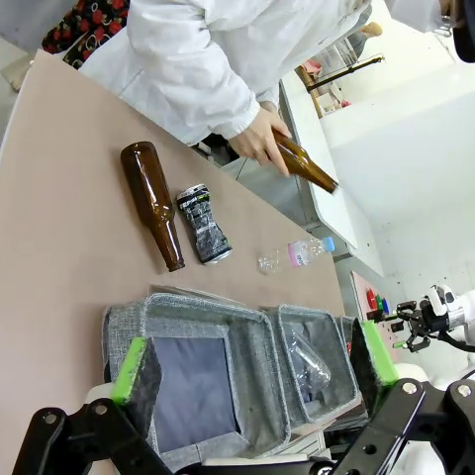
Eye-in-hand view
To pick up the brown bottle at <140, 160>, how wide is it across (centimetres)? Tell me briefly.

The brown bottle at <140, 160> measures 5.2 cm across.

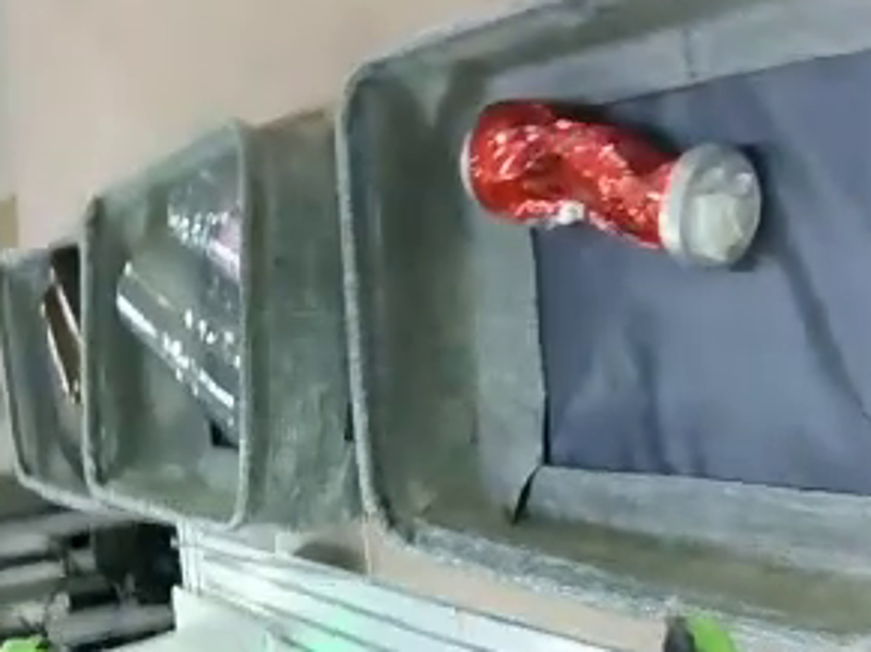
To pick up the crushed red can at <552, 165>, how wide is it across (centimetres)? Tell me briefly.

The crushed red can at <552, 165> measures 4.1 cm across.

